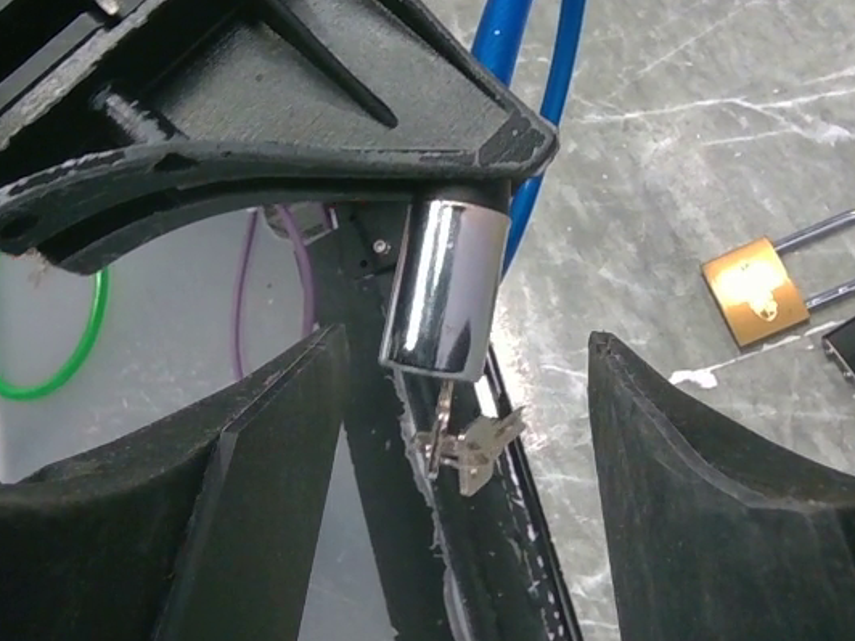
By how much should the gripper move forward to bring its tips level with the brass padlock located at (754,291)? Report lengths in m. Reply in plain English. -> The remaining forward travel before the fingers are even with the brass padlock located at (754,291) is 0.178m.
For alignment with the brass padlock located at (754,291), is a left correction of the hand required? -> No.
